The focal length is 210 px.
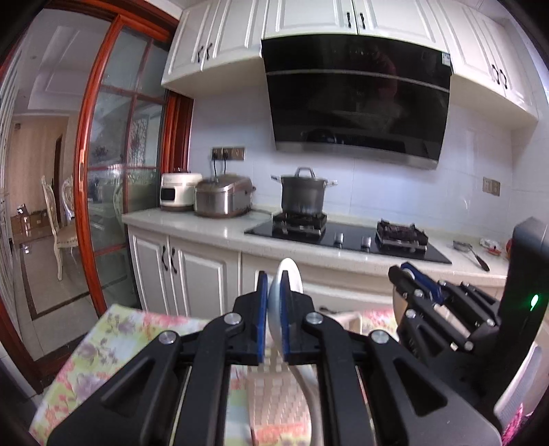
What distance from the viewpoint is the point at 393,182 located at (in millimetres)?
1029

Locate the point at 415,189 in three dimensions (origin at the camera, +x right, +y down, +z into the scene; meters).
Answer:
(0.795, -0.205, 0.988)

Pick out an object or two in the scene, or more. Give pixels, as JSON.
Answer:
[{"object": "white spoon", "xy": [292, 276]}, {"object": "floral tablecloth", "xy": [103, 346]}, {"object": "red-framed glass door", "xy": [103, 172]}]

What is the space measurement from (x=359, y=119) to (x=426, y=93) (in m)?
0.38

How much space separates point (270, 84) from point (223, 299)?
103.0 cm

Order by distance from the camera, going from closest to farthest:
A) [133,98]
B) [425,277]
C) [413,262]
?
[425,277] → [413,262] → [133,98]

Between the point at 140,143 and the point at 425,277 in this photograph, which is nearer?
the point at 425,277

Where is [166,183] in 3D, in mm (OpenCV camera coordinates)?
(-612, -244, 1088)

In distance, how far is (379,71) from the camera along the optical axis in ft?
2.18

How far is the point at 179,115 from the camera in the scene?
1.35 meters

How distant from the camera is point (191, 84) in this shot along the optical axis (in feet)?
3.54

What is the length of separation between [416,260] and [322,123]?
757 mm

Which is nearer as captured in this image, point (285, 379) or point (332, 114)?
point (285, 379)

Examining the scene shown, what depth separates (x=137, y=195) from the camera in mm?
1238

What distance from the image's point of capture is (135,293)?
1270mm

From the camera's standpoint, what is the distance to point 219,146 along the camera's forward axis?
1353mm

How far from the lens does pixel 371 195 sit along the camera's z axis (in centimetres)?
108.8

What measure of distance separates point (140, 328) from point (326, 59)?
3.808ft
